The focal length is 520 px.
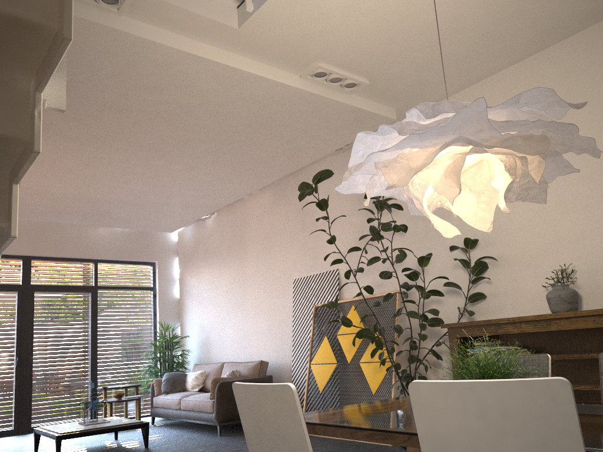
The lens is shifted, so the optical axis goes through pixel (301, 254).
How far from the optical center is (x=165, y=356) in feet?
29.3

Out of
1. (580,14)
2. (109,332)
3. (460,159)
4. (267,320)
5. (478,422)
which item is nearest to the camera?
(478,422)

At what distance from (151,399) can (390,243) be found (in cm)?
488

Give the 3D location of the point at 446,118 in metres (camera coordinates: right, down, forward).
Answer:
(0.54, -0.51, 1.95)

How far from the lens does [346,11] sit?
3.99 metres

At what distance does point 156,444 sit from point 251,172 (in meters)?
3.68

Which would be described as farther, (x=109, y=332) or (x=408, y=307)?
(x=109, y=332)

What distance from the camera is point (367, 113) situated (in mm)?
5486

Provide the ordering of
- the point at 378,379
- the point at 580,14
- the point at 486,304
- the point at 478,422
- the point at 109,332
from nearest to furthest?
the point at 478,422 → the point at 580,14 → the point at 486,304 → the point at 378,379 → the point at 109,332

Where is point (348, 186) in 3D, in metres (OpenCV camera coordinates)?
(0.21, -0.31, 2.38)

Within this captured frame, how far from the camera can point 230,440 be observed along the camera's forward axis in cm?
634

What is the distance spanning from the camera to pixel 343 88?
5.13m

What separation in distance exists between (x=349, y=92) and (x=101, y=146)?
2826 millimetres

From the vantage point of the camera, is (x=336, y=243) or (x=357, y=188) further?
(x=336, y=243)

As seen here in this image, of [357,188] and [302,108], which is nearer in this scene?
[357,188]

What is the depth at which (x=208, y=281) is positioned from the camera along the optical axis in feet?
30.9

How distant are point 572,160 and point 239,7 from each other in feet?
10.0

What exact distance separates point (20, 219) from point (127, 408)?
368 cm

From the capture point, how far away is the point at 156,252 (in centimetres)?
1022

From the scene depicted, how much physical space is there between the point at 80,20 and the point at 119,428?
14.5 ft

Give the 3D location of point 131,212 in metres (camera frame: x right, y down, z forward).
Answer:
(-2.78, -0.69, 8.51)

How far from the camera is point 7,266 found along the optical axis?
8.71m

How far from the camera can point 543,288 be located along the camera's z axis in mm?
4604
